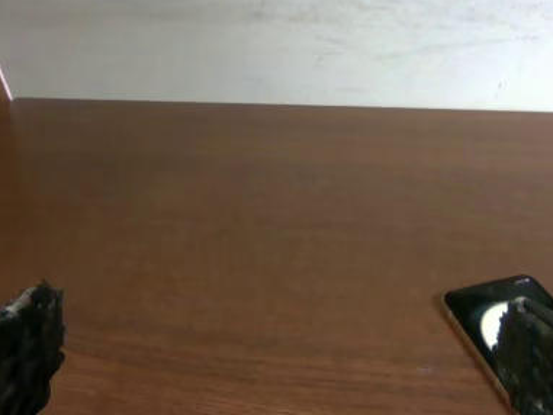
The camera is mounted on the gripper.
Say whether the phone at (478, 303) is less than 50 centimetres from the pincer tips. Format: JSON
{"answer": true}

